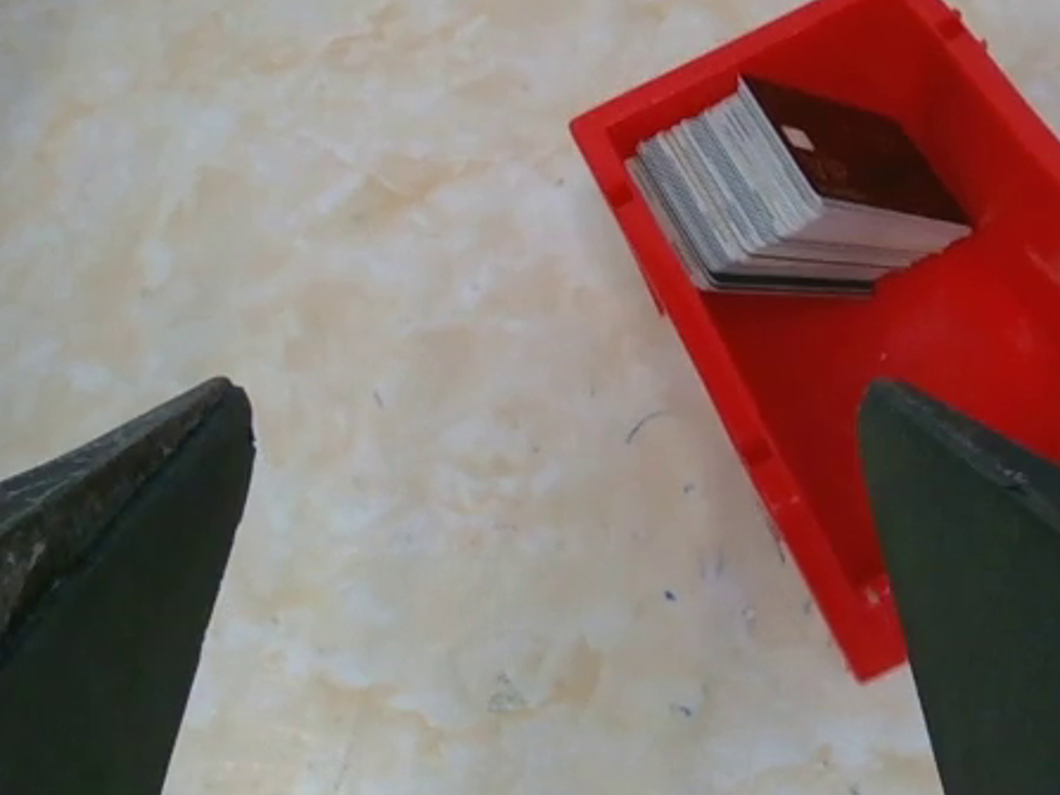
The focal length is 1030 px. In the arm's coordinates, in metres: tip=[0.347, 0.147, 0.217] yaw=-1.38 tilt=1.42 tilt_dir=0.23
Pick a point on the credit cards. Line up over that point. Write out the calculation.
Credit cards: at (790, 188)
Where the gripper would land: (735, 651)
Gap right in the image ≈ 0.035 m
Gap up in the image ≈ 0.118 m
Image right, in the arm's axes = (cos(yaw), sin(yaw)) = (cos(-1.38), sin(-1.38)) = (0.190, -0.982)
Image up, in the arm's axes = (-sin(yaw), cos(yaw)) = (0.982, 0.190)
Move = gap right × image right + gap up × image up = 0.035 × (0.190, -0.982) + 0.118 × (0.982, 0.190) = (0.123, -0.012) m
Goal = tip + move = (0.347, 0.147) + (0.123, -0.012) = (0.470, 0.135) m
Distance to move = √(0.123² + (-0.012)²) = 0.124 m
Already lined up (within 0.02 m)? 0.124 ≥ 0.02, so no
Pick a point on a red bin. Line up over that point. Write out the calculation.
Red bin: at (1030, 369)
Where the gripper would land: (735, 651)
Gap right in the image ≈ 0.103 m
Gap up in the image ≈ 0.082 m
Image right, in the arm's axes = (cos(yaw), sin(yaw)) = (cos(-1.38), sin(-1.38)) = (0.190, -0.982)
Image up, in the arm's axes = (-sin(yaw), cos(yaw)) = (0.982, 0.190)
Move = gap right × image right + gap up × image up = 0.103 × (0.190, -0.982) + 0.082 × (0.982, 0.190) = (0.100, -0.086) m
Goal = tip + move = (0.347, 0.147) + (0.100, -0.086) = (0.447, 0.061) m
Distance to move = √(0.100² + (-0.086)²) = 0.132 m
Already lined up (within 0.02 m)? 0.132 ≥ 0.02, so no
